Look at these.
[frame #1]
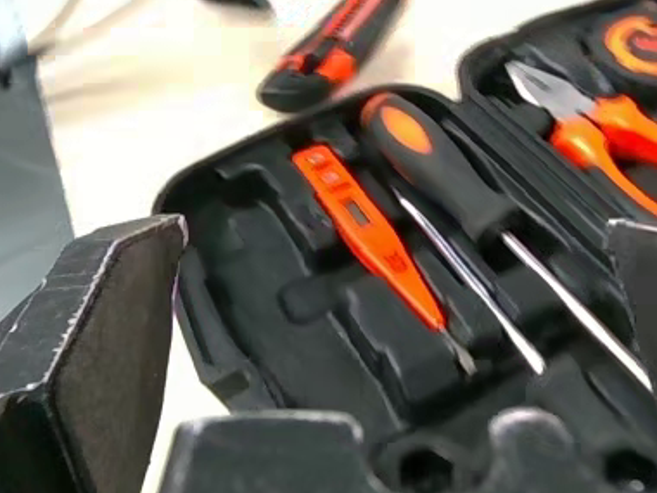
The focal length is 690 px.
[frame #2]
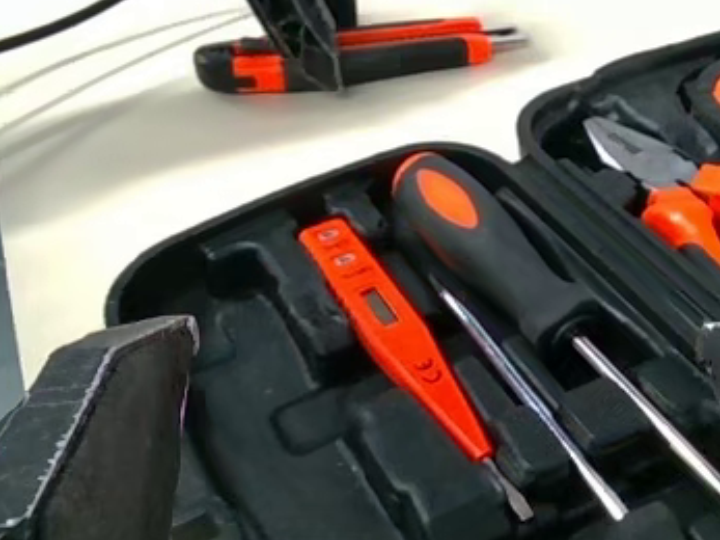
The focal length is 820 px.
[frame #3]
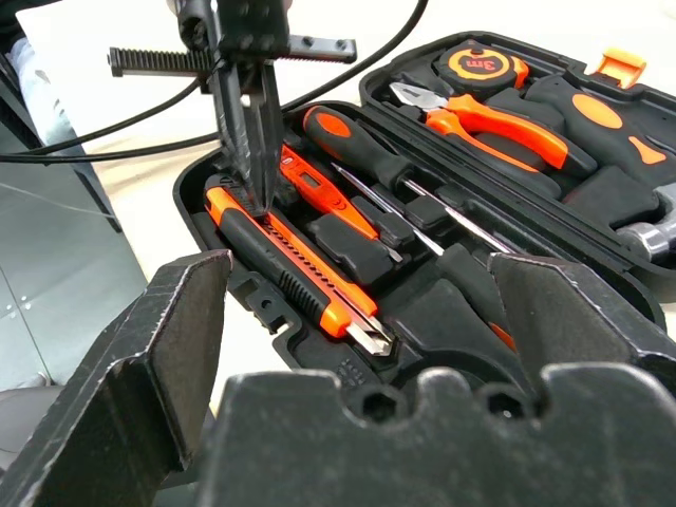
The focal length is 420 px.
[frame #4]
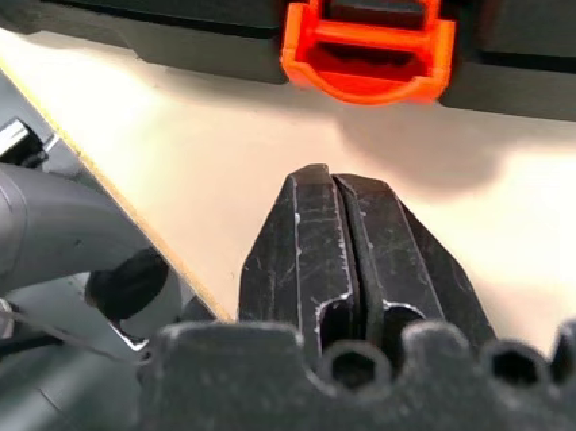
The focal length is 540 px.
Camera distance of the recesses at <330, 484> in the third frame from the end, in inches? Somewhere near 8.5 inches.
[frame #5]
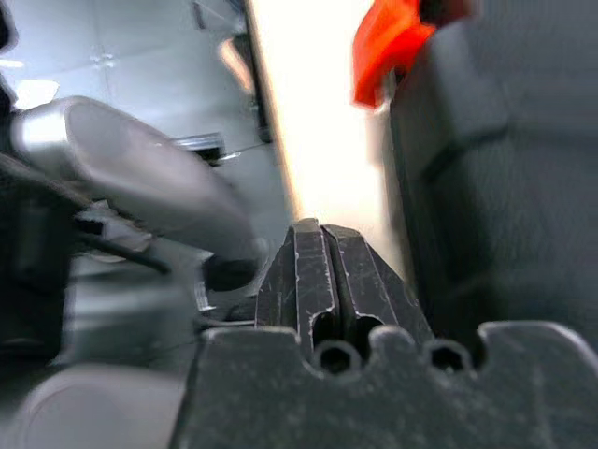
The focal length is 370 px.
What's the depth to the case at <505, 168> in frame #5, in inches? Depth: 3.9 inches.
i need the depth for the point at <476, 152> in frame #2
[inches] The depth is 11.0 inches.
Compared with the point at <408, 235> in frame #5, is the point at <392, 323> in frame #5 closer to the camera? Yep.
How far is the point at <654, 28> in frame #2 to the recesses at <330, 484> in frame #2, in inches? Roughly 10.9 inches in a straight line.
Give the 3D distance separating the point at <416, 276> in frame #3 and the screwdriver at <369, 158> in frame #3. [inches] Roughly 3.1 inches in a straight line.
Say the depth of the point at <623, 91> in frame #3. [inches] The depth is 10.6 inches.
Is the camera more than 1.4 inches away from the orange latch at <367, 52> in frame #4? Yep.
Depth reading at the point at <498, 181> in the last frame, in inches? Around 3.9 inches.
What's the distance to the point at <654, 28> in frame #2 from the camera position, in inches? It's about 15.0 inches away.
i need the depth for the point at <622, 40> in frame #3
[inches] It's roughly 13.9 inches from the lens.
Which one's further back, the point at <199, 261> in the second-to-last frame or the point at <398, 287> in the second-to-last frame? The point at <199, 261> in the second-to-last frame is further.
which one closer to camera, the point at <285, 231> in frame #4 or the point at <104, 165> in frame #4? The point at <285, 231> in frame #4 is closest.
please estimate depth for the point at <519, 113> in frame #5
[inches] It's roughly 4.0 inches from the lens.
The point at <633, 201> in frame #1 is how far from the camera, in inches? 9.7 inches, roughly.
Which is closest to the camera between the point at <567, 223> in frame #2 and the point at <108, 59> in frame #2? That's the point at <567, 223> in frame #2.
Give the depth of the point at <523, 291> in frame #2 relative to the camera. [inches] It's roughly 9.0 inches from the lens.
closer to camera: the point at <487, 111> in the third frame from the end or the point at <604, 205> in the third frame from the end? The point at <604, 205> in the third frame from the end sits closer.
